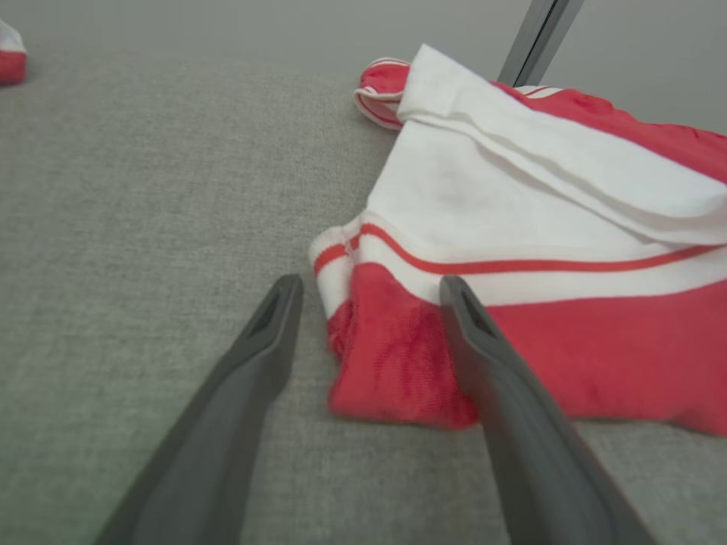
- What's the 3D distance pixel (292, 32) to pixel (316, 400)?
a. 0.503 metres
b. 0.899 metres
c. 2.870 metres
d. 1.606 metres
- a.
- Find out if pixel (292, 32) is farther than 0.2 metres from the camera
a. Yes
b. No
- a.
- please estimate depth for pixel (417, 198)
a. 0.129 metres
b. 0.081 metres
c. 0.327 metres
d. 0.205 metres
- a.
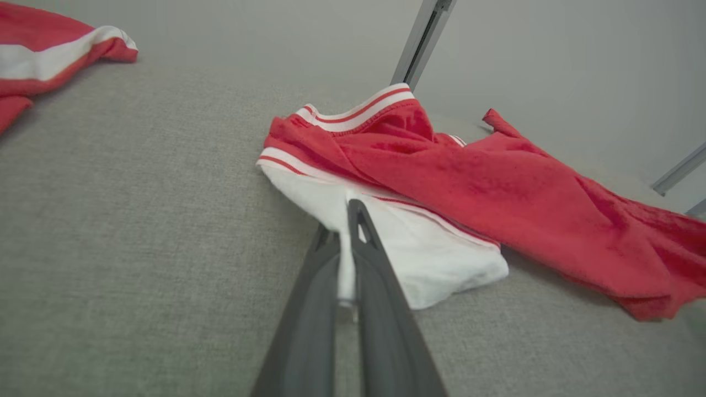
- What's the 3D distance pixel (561, 277) to pixel (117, 167)?
a. 0.305 metres
b. 0.658 metres
- a.
- Find out if pixel (117, 167) is farther than 0.4 metres from the camera
a. No
b. Yes
- a.
- please estimate depth for pixel (603, 340)
a. 0.076 metres
b. 0.167 metres
- b.
